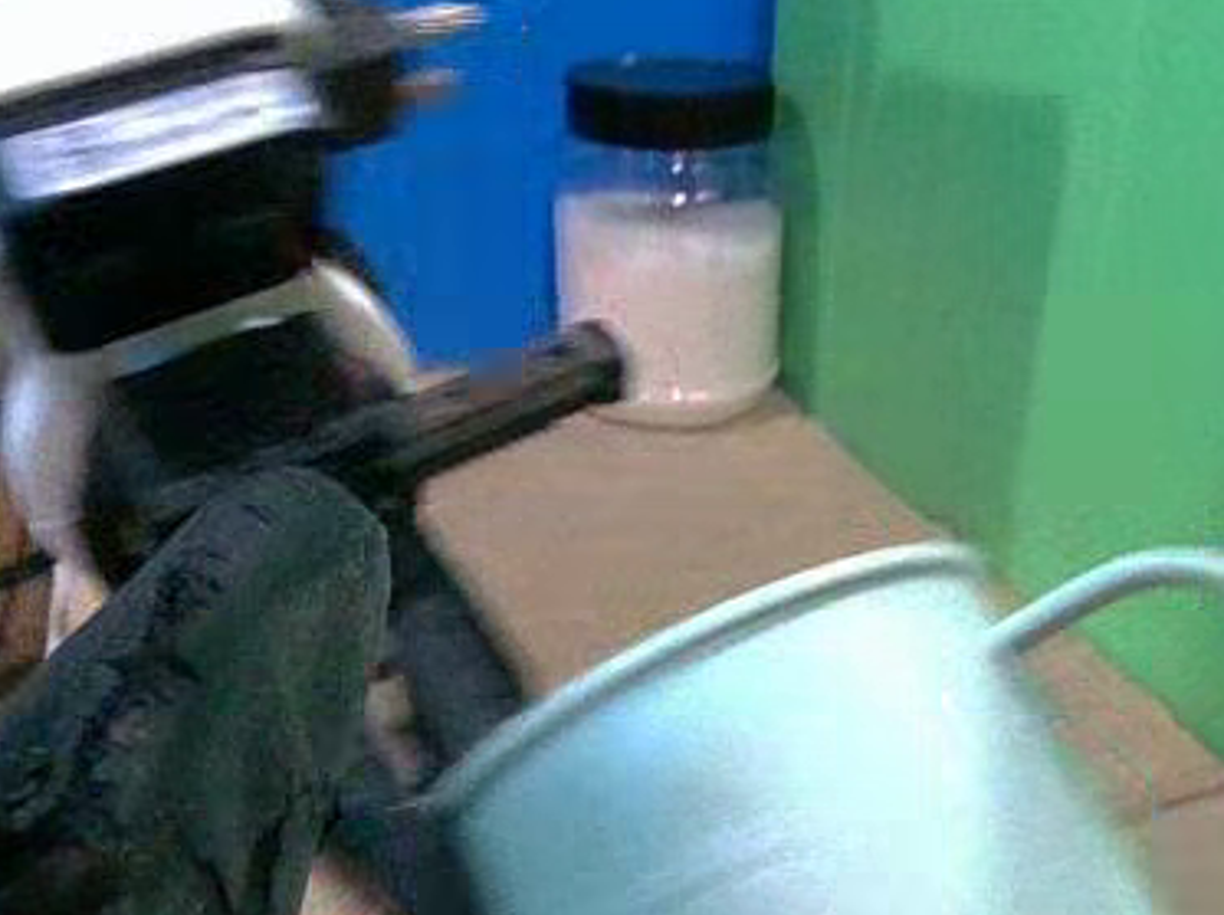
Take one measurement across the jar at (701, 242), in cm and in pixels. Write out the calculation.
Actual span ≈ 10.4 cm
Opposite edges: (559, 242), (779, 242)
Apparent span = 779 - 559 = 220 px
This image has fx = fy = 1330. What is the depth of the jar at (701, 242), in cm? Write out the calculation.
Depth = focal length * actual span / apparent span = 1330 * 10.4 / 220 = 62.9 cm
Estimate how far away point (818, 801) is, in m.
0.158
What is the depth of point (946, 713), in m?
0.170
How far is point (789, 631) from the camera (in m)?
0.167
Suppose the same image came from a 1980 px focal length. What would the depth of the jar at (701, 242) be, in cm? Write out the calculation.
Depth = focal length * actual span / apparent span = 1980 * 10.4 / 220 = 93.6 cm
